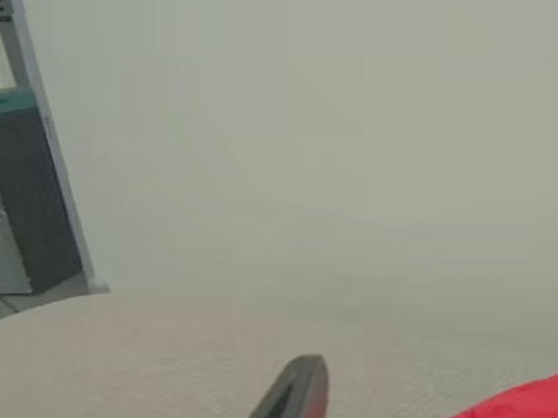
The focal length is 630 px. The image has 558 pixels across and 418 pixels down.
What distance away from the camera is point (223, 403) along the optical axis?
1.345ft

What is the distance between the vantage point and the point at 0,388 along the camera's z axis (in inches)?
19.06

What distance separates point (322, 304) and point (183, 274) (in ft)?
0.812

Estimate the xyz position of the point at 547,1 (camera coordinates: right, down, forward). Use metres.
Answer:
(0.264, -0.210, 0.600)

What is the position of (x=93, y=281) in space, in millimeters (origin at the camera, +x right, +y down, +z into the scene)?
(-295, 123, 1126)

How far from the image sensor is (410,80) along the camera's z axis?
0.709 m

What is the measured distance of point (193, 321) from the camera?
0.574 meters

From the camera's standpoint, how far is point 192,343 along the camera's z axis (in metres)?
0.517

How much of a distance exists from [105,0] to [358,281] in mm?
500

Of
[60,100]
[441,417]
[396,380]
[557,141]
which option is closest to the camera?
[441,417]

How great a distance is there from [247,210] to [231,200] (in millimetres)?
28

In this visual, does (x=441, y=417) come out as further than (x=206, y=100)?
No

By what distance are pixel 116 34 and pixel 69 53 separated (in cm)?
10.0

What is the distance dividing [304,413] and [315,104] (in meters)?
0.715

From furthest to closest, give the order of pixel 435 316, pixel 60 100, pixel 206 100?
pixel 60 100, pixel 206 100, pixel 435 316

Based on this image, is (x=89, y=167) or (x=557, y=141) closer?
(x=557, y=141)

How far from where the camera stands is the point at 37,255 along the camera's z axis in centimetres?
167.4

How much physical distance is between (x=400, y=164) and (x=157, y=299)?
1.007 feet

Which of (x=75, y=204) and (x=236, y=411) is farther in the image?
(x=75, y=204)

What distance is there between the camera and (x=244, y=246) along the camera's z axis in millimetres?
921

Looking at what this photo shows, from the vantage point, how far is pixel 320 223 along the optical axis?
83.3 centimetres

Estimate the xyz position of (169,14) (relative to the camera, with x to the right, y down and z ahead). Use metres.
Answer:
(-0.132, -0.245, 0.877)

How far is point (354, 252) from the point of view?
81.3cm
